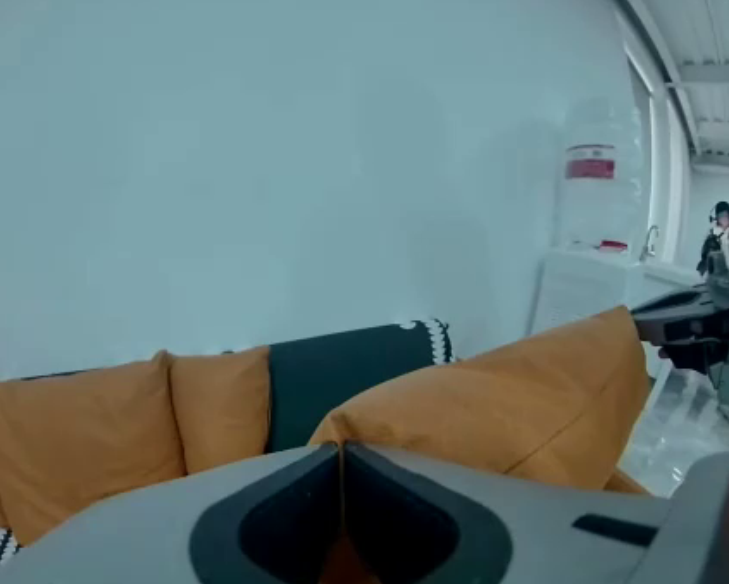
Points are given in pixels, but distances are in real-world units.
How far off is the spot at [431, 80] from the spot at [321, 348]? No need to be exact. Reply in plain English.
About 67 cm.

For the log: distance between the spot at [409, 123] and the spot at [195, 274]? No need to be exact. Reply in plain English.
Around 55 cm, point to point.

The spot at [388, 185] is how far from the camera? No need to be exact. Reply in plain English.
Estimated at 55 cm.

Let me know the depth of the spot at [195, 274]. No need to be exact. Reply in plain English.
The depth is 43 cm.

